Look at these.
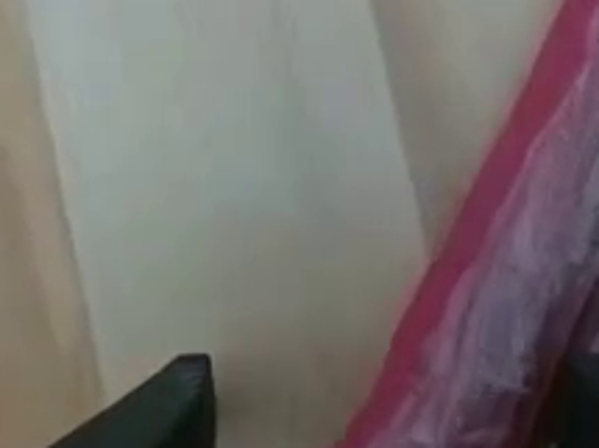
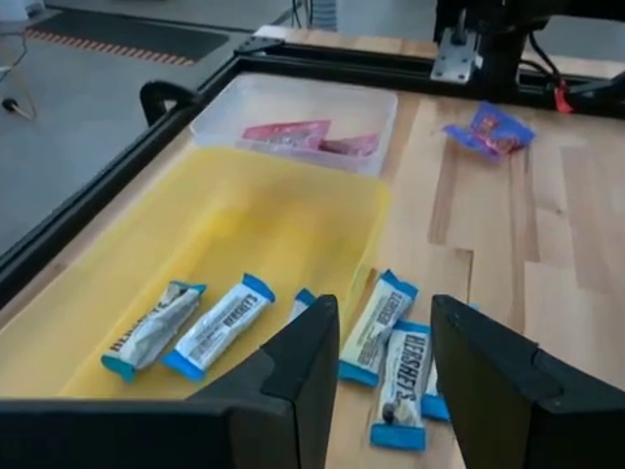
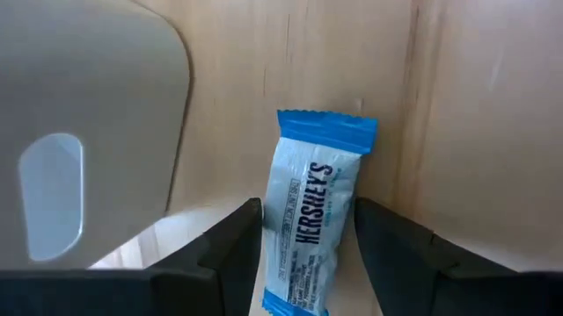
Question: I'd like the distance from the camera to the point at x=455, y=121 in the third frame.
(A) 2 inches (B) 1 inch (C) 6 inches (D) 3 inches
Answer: D

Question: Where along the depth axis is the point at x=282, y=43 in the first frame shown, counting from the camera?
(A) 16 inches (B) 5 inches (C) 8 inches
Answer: B

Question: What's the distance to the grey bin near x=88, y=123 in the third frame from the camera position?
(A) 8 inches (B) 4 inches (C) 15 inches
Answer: B

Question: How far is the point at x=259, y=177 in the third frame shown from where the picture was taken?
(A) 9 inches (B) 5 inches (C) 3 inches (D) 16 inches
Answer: B

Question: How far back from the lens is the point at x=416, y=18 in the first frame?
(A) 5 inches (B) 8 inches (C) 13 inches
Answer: A

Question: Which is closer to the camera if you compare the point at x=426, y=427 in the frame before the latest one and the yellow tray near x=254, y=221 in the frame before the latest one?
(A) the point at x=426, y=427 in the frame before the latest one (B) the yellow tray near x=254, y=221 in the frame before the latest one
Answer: A

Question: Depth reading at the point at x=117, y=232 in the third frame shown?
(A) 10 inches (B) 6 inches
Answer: B

